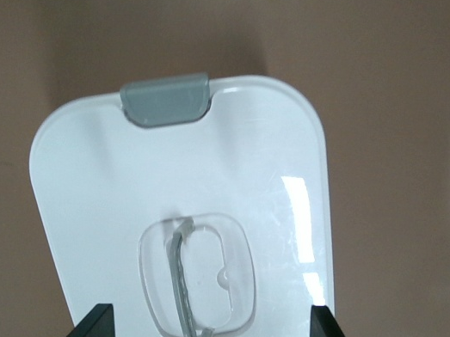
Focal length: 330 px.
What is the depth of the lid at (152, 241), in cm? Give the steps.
Physical size ≈ 23.5 cm
Edge pixels: (50, 247), (329, 233)
Size in pixels = √((329 − 50)² + (247 − 233)²) = 279 px
Distance from the camera = focal length × physical size ÷ size in pixels = 330 × 23.5 ÷ 279 = 27.8 cm
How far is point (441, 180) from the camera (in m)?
0.439
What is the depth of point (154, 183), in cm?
26.5
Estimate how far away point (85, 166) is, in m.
0.257
